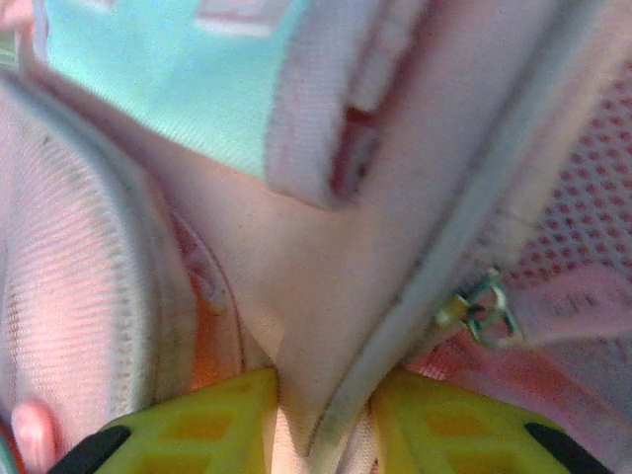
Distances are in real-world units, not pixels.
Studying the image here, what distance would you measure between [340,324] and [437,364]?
27mm

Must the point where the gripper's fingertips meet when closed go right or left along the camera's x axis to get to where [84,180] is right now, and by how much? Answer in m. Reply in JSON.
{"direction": "left", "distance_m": 0.056}

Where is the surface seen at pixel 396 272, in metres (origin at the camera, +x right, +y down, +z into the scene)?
(0.016, 0.006, 0.078)

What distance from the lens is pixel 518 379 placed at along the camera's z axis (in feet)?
0.283

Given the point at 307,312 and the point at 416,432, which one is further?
the point at 307,312

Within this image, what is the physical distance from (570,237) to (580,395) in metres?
0.035

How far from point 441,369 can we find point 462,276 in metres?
0.027

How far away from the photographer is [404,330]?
3.05 inches

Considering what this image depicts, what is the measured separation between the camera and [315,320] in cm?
8.6

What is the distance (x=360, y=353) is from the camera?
80 mm

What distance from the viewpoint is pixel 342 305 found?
0.273 feet

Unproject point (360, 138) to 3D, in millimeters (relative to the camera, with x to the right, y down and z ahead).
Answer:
(9, -21, 78)

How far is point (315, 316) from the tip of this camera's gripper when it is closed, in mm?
19

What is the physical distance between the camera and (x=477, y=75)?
6.7 cm

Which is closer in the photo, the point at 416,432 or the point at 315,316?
the point at 416,432

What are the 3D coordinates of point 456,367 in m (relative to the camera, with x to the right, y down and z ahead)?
(0.032, 0.030, 0.090)

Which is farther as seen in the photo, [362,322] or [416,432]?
[362,322]

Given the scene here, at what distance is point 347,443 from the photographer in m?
0.086

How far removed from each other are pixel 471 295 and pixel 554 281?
18mm

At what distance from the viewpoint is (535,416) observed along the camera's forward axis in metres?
0.064

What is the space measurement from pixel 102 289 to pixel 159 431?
1.57 inches

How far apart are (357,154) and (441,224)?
0.022 metres

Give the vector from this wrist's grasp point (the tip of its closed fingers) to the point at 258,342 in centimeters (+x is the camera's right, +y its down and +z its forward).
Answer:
(-1.6, -1.0, 0.1)

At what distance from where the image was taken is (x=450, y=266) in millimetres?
75
